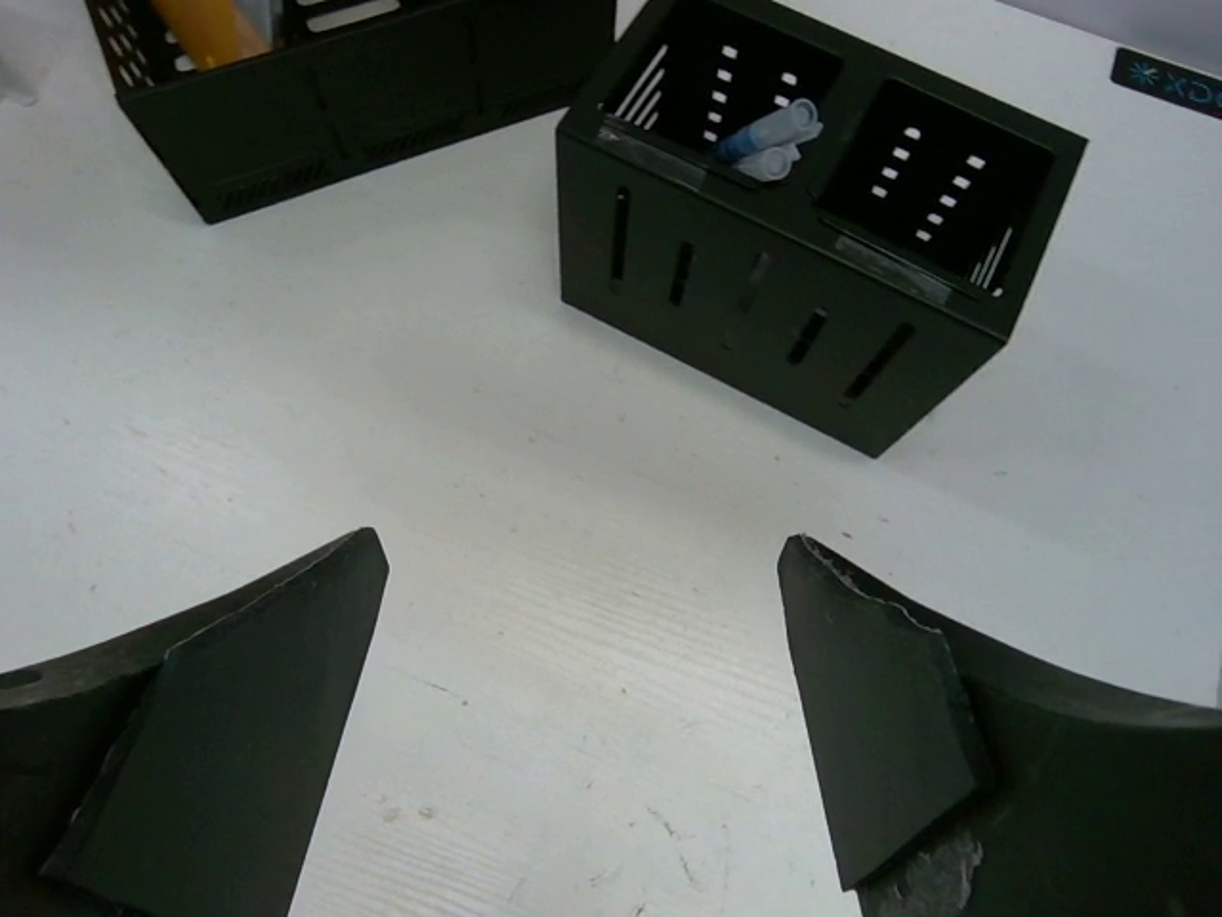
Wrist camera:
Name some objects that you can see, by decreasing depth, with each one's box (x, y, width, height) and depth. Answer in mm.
- black plastic box: [86, 0, 529, 222]; 373 mm
- black plastic box: [558, 0, 528, 457]; 287 mm
- clear plastic tube: [735, 143, 65, 38]; 278 mm
- clear plastic tube: [714, 99, 109, 65]; 277 mm

